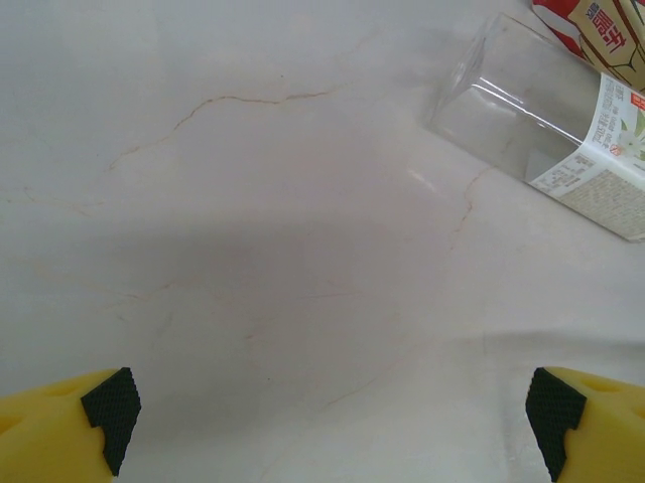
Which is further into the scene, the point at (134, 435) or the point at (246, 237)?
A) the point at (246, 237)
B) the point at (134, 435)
A
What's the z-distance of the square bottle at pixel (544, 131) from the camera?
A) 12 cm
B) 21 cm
B
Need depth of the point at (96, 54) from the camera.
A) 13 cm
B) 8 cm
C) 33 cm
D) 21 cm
D
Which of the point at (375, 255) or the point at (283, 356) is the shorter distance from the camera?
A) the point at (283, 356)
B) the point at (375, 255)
A
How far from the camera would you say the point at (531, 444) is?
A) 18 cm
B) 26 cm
A
